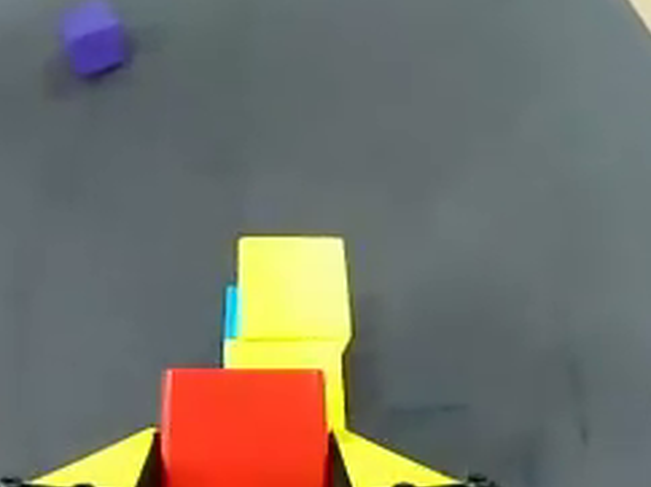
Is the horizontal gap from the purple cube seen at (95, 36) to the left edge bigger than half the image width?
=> no
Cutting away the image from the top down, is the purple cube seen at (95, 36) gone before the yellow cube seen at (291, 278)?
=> yes
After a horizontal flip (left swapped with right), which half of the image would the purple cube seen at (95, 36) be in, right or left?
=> right
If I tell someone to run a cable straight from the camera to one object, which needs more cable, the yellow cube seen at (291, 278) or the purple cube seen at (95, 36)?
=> the purple cube
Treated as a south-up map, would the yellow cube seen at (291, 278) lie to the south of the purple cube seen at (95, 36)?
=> no
